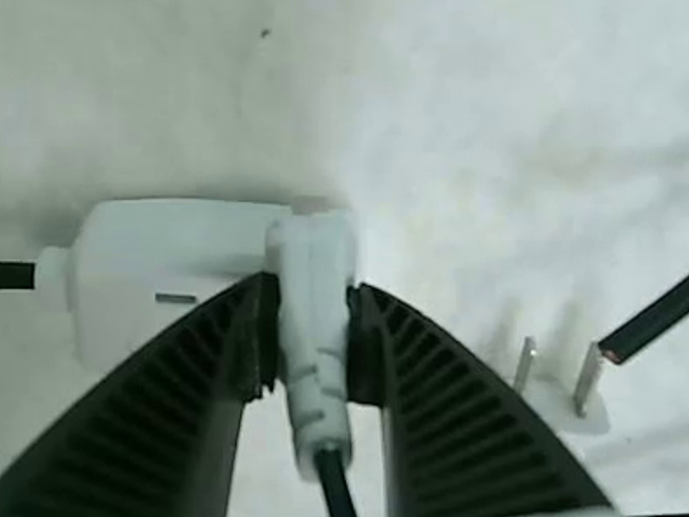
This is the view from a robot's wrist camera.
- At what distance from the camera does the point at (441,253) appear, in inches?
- About 5.9in.
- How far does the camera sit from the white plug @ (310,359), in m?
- About 0.122m.
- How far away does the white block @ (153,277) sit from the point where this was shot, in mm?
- About 143mm.
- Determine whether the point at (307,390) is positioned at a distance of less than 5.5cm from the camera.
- Nope.
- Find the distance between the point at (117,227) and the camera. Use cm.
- About 14.4cm.
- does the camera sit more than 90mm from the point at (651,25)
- Yep.
